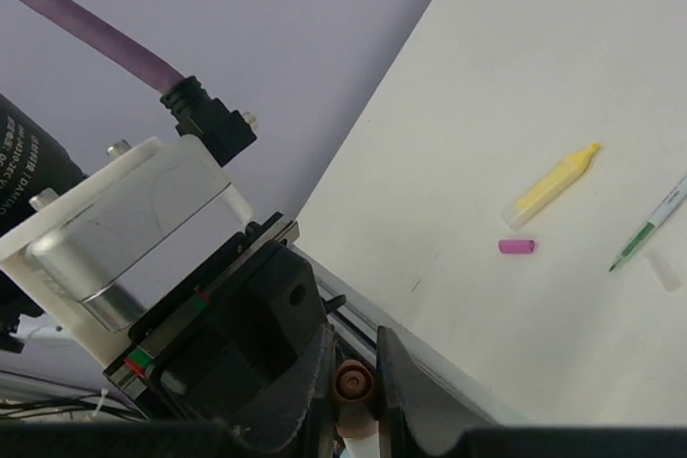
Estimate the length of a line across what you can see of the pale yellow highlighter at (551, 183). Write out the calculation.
Real span ≈ 10.3 cm
Endpoints: (506, 223), (598, 144)
Apparent span = √((598 − 506)² + (223 − 144)²) = 121 px
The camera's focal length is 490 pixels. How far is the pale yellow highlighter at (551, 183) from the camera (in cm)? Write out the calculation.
Depth = focal length × real span ÷ apparent span = 490 × 10.3 ÷ 121 = 41.7 cm
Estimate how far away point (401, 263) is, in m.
0.535
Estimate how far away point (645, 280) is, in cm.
35.8
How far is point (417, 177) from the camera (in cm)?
57.0
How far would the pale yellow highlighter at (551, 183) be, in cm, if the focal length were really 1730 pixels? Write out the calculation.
Depth = focal length × real span ÷ apparent span = 1730 × 10.3 ÷ 121 = 147.3 cm
